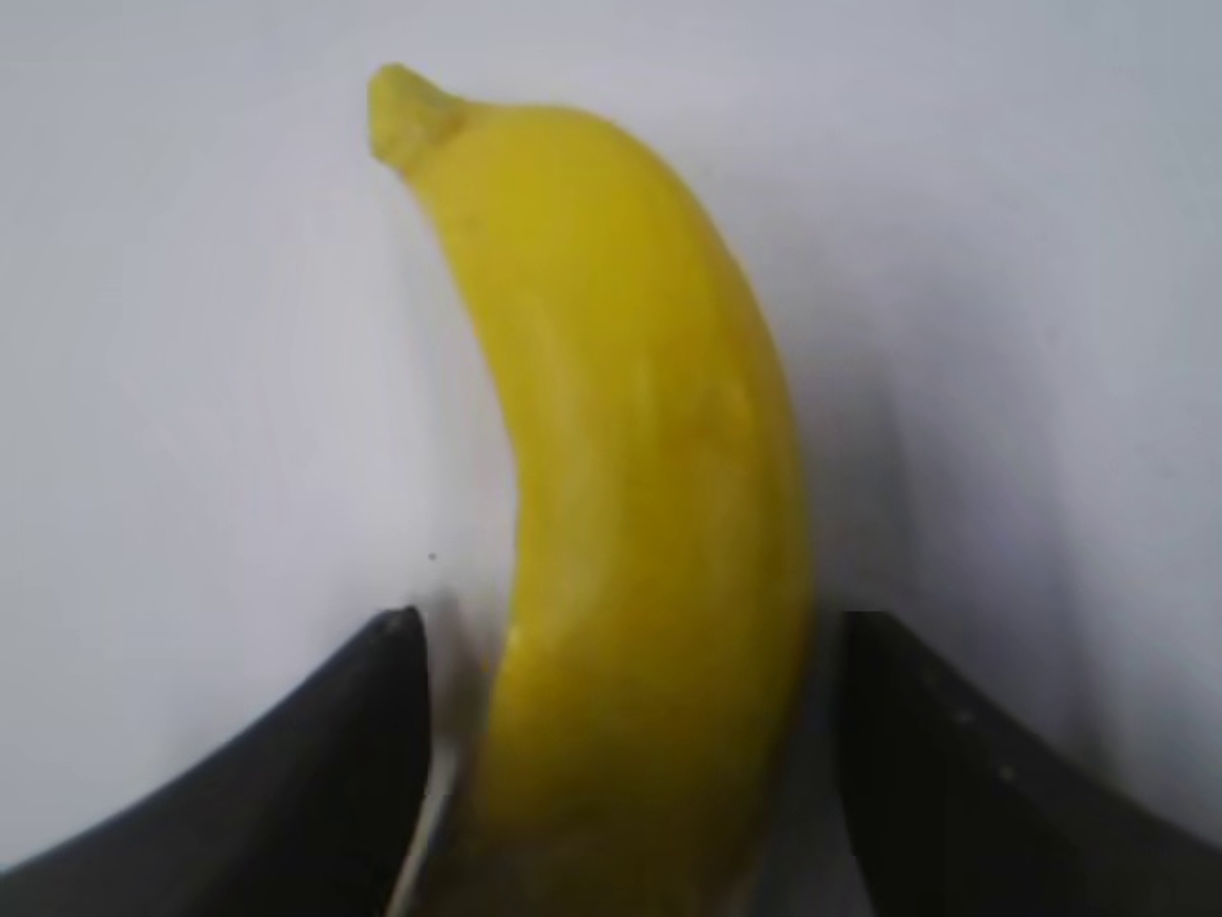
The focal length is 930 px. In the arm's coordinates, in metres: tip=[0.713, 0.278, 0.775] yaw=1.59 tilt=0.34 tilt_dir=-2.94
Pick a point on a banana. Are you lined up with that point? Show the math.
Banana: pixel (642, 516)
Where the gripper would land: (634, 685)
Error right in the image: about 0.001 m
Error up in the image: about 0.025 m
Image right, in the arm's axes = (cos(yaw), sin(yaw)) = (cos(1.59), sin(1.59)) = (-0.019, 1.000)
Image up, in the arm's axes = (-sin(yaw), cos(yaw)) = (-1.000, -0.019)
Move = error right * image right + error up * image up = 0.001 * (-0.019, 1.000) + 0.025 * (-1.000, -0.019) = (-0.025, 0.001) m
New position = tip + move = (0.713, 0.278) + (-0.025, 0.001) = (0.688, 0.279) m
Distance to move = sqrt((-0.025)^2 + 0.001^2) = 0.025 m
Lined up (within 0.02 m)? 0.025 >= 0.02, so no
